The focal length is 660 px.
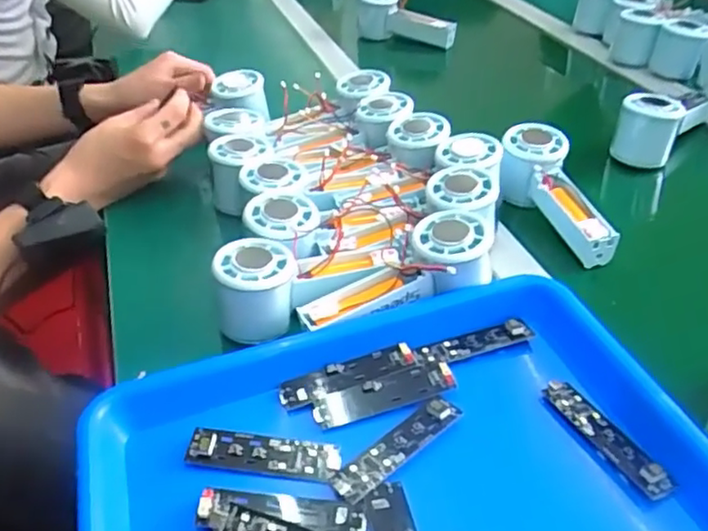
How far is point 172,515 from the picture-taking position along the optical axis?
0.366 meters

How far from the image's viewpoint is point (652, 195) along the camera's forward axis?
673 millimetres

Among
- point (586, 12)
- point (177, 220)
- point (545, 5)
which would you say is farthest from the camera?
point (545, 5)

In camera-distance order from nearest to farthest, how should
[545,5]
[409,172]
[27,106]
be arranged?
[409,172] → [27,106] → [545,5]

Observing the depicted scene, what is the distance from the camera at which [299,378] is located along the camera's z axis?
44.1cm

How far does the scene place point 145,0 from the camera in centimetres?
107.8

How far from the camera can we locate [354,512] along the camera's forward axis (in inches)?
14.37

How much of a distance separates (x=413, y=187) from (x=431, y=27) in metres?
0.437

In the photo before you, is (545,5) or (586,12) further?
(545,5)

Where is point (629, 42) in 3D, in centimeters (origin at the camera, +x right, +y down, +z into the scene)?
(34.7, -28.2, 82.5)

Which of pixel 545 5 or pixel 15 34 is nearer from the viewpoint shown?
pixel 15 34

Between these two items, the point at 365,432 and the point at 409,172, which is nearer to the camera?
the point at 365,432

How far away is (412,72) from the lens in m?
0.981

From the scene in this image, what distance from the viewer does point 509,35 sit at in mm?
1296

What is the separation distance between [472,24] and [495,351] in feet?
3.599

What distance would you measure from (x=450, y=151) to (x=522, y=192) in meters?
0.082

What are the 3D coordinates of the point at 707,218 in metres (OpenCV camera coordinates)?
(0.408, -0.054, 0.756)

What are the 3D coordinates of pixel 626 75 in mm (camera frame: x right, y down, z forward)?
(350, -244, 840)

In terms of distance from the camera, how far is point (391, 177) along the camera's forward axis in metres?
0.579

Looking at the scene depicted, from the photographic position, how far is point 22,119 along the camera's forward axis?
29.88 inches

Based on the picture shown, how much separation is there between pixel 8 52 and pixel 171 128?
2.053 feet

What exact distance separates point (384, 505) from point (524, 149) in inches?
13.58

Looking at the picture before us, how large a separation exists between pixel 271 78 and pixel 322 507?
37.44 inches
